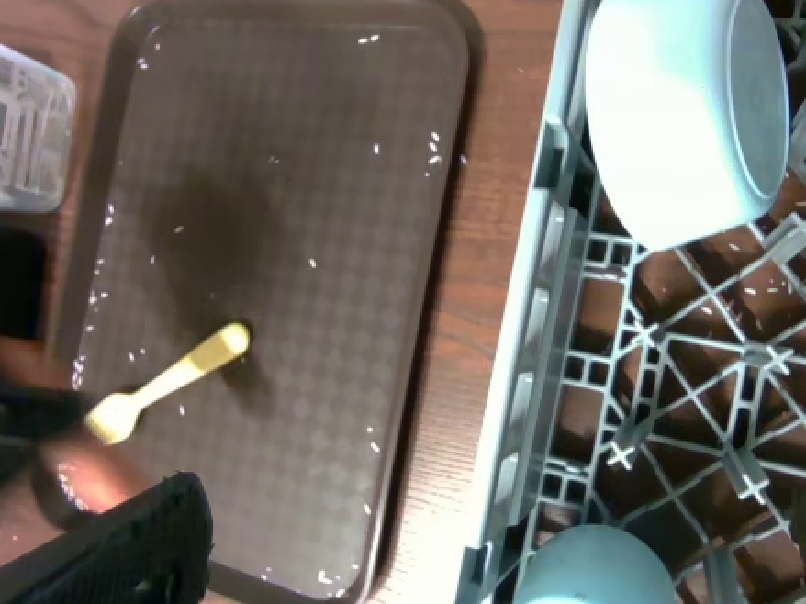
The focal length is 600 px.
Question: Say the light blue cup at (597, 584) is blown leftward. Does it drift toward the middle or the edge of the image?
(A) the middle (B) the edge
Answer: (A) the middle

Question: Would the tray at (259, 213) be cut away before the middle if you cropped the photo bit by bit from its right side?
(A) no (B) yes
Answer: (A) no

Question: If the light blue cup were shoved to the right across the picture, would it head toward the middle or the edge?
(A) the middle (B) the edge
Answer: (B) the edge

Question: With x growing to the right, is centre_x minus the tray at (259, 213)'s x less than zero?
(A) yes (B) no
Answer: (B) no

